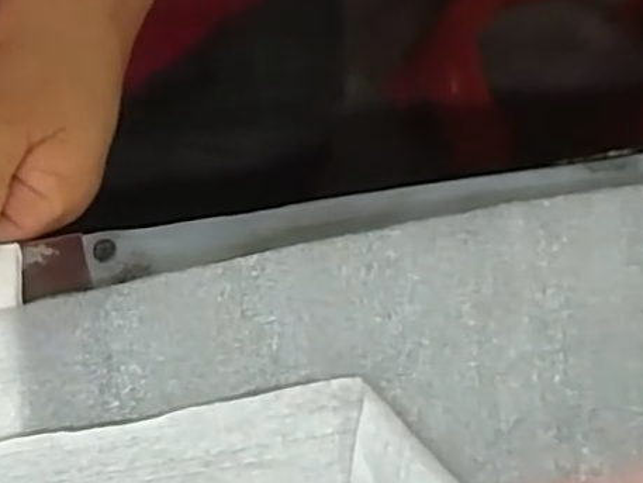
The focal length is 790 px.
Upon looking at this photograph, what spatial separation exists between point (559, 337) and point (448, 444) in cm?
4.5

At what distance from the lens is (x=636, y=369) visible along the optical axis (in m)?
0.242

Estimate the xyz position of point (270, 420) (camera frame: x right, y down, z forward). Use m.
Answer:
(-0.014, 0.050, 0.214)

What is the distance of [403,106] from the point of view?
95.2cm

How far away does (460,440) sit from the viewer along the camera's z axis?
226 millimetres

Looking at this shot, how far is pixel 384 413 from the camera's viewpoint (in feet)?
0.714

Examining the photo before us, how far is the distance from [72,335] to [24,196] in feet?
0.166

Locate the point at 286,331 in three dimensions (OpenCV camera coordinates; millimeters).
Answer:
(-10, 25, 218)

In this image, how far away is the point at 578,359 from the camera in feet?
0.779

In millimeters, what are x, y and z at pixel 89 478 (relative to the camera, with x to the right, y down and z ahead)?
(-66, 67, 212)

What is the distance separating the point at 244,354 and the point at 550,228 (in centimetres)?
9.3

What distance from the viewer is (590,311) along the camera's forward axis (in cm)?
24.0

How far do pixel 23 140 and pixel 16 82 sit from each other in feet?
0.053

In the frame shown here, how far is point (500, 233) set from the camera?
23.1cm

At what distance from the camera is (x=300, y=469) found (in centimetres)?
21.5

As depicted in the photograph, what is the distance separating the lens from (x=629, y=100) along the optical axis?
3.433 ft
